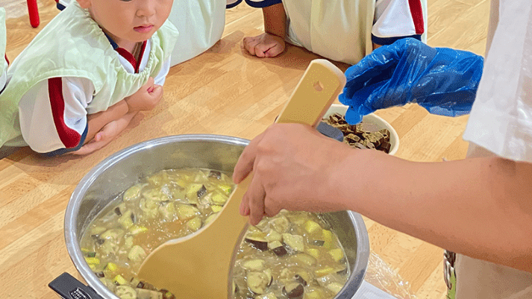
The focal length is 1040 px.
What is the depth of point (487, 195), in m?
0.873
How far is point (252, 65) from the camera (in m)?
1.765
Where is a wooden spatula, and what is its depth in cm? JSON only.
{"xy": [224, 234], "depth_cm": 113.9}
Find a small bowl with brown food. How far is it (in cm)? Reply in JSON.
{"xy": [363, 130], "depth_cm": 150.8}
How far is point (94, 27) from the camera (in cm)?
150.3
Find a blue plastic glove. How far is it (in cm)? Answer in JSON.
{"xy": [412, 80], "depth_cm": 115.3}
